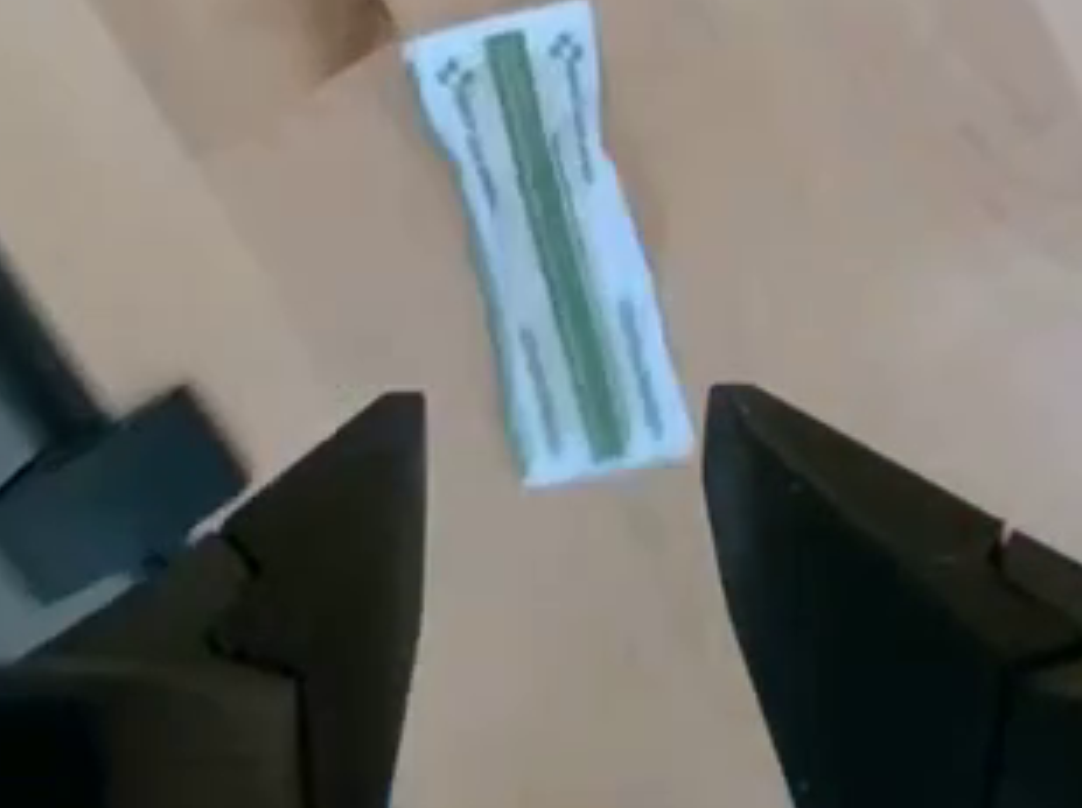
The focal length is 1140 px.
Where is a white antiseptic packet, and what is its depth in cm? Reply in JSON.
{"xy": [505, 71], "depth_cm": 20.0}
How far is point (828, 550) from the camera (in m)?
0.078
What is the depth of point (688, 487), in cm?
22.0
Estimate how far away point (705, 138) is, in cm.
20.1
